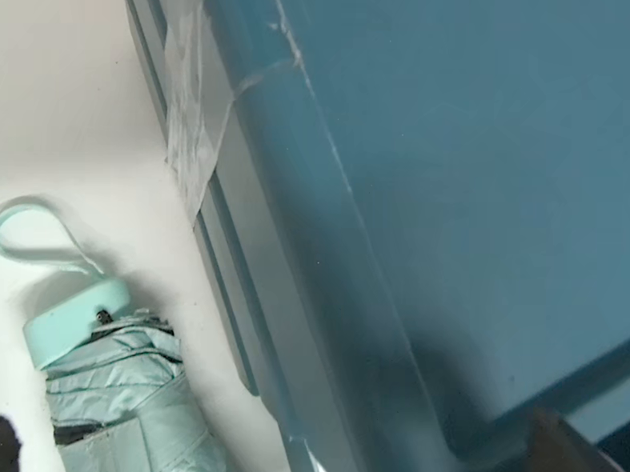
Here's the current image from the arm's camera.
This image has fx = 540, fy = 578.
* **measured depth of the mint umbrella at (154, 446):** 10.2 inches
* **pixel (628, 238) depth from viewpoint:** 4.9 inches
* **excess range of pixel (9, 284) relative to pixel (273, 24):** 7.4 inches
* **pixel (266, 422) distance to camera:** 12.7 inches
* **lens-to-pixel (323, 433) distance:** 5.3 inches
* **pixel (71, 373) depth:** 10.6 inches
* **pixel (500, 210) distance from viewpoint:** 4.6 inches
